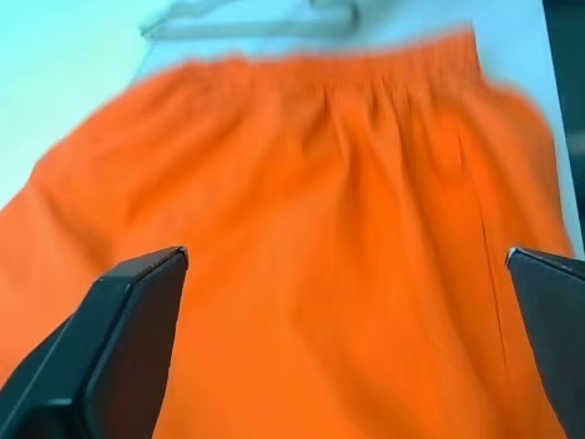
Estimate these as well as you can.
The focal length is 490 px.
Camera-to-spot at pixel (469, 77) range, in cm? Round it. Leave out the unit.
29
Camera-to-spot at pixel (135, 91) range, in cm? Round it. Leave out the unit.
42
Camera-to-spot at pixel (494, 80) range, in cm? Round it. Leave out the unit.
32
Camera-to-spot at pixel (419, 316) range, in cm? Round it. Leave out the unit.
22
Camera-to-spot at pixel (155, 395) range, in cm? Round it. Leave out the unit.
9
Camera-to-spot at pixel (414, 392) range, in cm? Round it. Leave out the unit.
21
